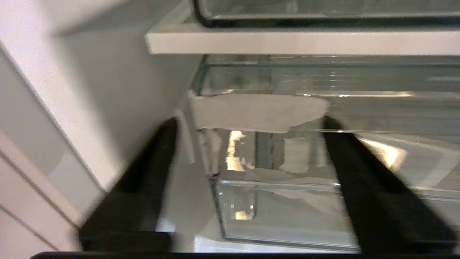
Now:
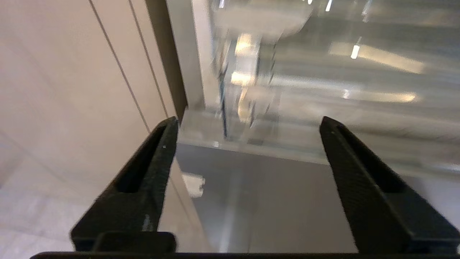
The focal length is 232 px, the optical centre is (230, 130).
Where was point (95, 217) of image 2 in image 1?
on the gripper
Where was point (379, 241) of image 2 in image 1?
on the gripper
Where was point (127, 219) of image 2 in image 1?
on the gripper
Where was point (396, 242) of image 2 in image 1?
on the gripper
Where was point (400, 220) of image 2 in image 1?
on the gripper
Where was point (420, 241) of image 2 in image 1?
on the gripper
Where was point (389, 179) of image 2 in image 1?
on the gripper
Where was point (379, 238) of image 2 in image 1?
on the gripper
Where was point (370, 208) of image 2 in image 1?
on the gripper
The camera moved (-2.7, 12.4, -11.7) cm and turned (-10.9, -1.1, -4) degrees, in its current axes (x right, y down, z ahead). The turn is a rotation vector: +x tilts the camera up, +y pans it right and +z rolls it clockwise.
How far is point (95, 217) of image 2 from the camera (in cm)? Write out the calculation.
Same point in image 1: it moves with the camera, so can't triangulate
Depth ~ 6.5 cm
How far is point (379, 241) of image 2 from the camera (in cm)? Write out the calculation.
Same point in image 1: it moves with the camera, so can't triangulate
Depth ~ 7.3 cm
